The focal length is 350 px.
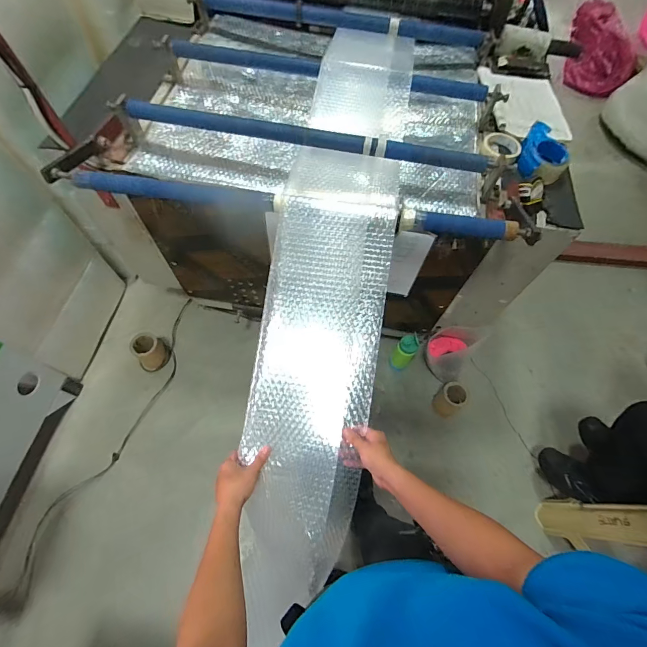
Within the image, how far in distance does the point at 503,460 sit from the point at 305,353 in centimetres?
110.8

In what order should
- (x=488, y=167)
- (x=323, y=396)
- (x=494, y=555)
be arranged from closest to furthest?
(x=494, y=555), (x=323, y=396), (x=488, y=167)

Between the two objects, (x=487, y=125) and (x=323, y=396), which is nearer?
(x=323, y=396)

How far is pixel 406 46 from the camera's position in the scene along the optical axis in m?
1.00

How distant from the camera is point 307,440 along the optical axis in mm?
616

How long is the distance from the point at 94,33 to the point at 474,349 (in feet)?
5.38

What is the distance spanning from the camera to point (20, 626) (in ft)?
3.44

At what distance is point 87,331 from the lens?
1354mm

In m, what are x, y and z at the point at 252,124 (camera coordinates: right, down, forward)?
(-0.164, -0.456, 0.816)

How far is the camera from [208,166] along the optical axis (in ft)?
2.77

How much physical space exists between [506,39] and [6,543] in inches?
89.17

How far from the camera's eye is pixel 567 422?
1.39m

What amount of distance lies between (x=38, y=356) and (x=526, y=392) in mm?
1740

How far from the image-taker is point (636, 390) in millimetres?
1445

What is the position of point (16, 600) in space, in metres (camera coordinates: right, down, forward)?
(-0.948, 0.860, 1.075)

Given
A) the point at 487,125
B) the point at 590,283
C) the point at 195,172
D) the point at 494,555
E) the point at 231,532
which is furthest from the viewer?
the point at 590,283

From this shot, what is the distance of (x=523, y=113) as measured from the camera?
1.01m

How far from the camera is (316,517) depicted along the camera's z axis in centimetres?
55.1

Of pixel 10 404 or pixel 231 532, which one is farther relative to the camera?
pixel 10 404

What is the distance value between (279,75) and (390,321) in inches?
35.08

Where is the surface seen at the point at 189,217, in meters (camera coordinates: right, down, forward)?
(-0.370, -0.292, 0.980)

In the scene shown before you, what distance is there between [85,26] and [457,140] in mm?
1156

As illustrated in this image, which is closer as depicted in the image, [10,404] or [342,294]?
[342,294]
